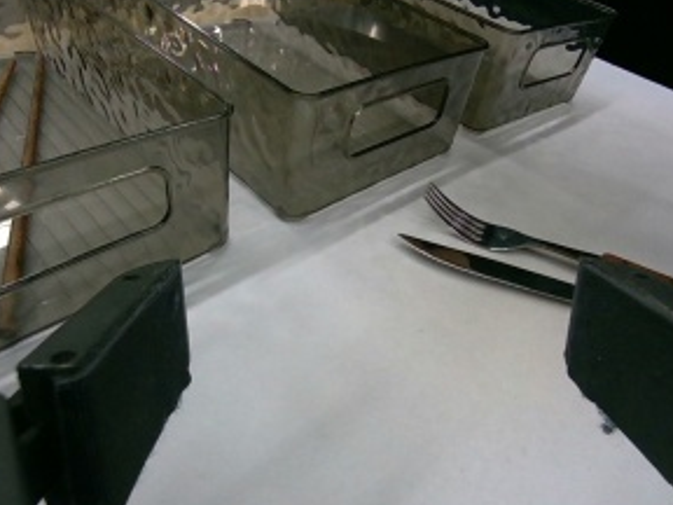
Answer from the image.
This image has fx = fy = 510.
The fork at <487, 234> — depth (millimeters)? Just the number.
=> 291
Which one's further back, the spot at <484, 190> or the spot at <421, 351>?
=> spot at <484, 190>
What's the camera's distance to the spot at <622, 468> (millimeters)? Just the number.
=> 199
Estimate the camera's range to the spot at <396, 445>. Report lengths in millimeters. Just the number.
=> 194
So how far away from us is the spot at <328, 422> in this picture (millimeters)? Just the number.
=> 197
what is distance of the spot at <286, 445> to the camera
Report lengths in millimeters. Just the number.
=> 188
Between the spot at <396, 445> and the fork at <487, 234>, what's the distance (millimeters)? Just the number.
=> 143
